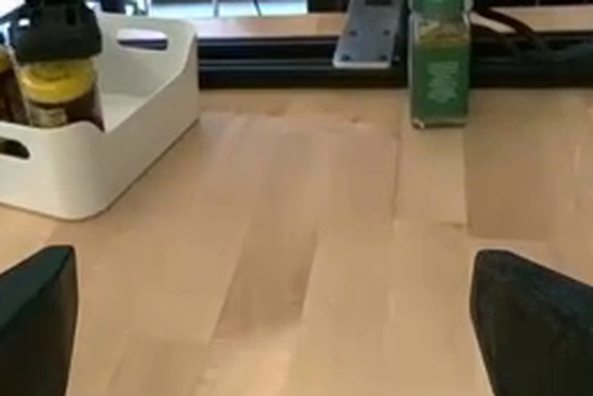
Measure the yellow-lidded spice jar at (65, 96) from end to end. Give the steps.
Actual size ≈ 4.9 cm
Opposite edges: (25, 100), (98, 93)
Apparent size = √((98 - 25)² + (100 - 93)²) = 73 px
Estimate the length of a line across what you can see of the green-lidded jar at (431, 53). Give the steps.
Actual size ≈ 4.1 cm
Opposite edges: (410, 53), (468, 53)
Apparent size = 468 - 410 = 58 px
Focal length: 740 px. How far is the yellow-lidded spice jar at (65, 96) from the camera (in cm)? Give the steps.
Depth = focal length · actual size / apparent size = 740 · 4.9 / 73 = 49.7 cm
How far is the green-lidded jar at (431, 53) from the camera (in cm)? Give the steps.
Depth = focal length · actual size / apparent size = 740 · 4.1 / 58 = 52.3 cm
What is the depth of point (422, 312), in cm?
41.6
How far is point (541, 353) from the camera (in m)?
0.086
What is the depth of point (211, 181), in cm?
55.7
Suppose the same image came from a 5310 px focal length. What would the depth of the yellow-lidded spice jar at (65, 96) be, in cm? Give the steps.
Depth = focal length · actual size / apparent size = 5310 · 4.9 / 73 = 356.4 cm
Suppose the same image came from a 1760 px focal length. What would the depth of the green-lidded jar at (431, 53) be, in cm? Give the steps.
Depth = focal length · actual size / apparent size = 1760 · 4.1 / 58 = 124.4 cm
